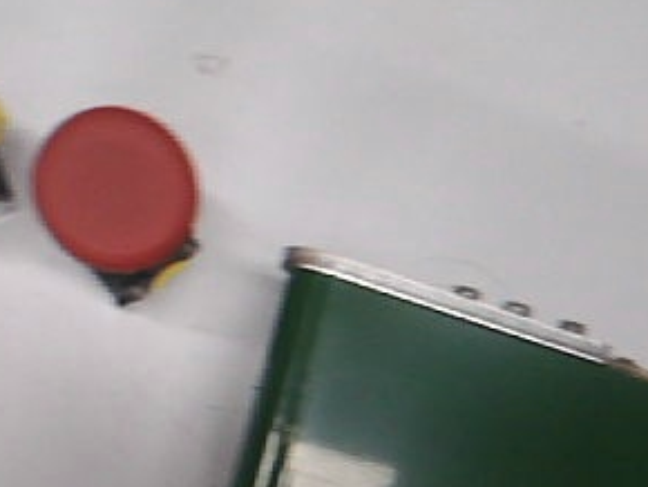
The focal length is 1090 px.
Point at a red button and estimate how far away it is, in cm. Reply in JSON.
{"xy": [117, 195], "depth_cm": 25.2}
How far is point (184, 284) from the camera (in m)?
0.327
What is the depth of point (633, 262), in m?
0.346
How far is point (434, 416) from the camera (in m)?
0.264
